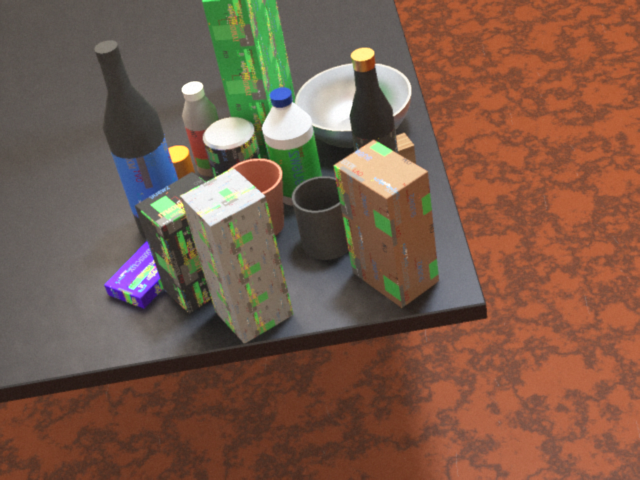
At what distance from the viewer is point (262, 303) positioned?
1.32 metres

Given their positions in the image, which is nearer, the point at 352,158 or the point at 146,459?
the point at 352,158

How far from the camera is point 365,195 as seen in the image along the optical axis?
1258 mm

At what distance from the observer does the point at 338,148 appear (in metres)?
1.61

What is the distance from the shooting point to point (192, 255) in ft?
4.42

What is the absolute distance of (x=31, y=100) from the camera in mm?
1847

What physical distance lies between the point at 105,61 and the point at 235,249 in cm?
30.8

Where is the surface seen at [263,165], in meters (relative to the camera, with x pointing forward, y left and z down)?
(1.474, 0.079, -0.104)

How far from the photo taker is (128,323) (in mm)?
1396

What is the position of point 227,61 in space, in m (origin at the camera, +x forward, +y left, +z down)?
(1.463, 0.128, -0.248)

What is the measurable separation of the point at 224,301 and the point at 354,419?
0.84 meters

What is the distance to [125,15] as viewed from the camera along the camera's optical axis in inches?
79.74

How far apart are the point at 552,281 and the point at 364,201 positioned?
111.7 centimetres

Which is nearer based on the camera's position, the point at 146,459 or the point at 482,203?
the point at 146,459

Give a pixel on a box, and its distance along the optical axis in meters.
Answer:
(136, 279), 1.428 meters

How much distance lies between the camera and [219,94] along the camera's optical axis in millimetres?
1772

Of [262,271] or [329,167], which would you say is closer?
[262,271]

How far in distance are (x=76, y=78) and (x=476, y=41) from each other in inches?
58.07
